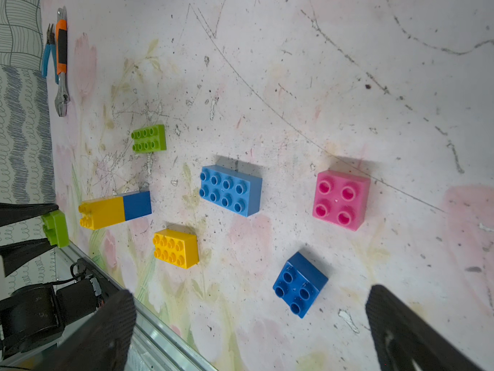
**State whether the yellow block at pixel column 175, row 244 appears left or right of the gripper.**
Left.

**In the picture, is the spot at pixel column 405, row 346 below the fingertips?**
Yes.

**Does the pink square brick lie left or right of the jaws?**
Right.

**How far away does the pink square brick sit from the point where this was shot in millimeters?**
163mm.

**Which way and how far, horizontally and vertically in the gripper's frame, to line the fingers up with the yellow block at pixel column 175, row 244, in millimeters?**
Left 90mm and down 126mm.

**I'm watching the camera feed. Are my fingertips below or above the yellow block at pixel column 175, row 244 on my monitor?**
Below.

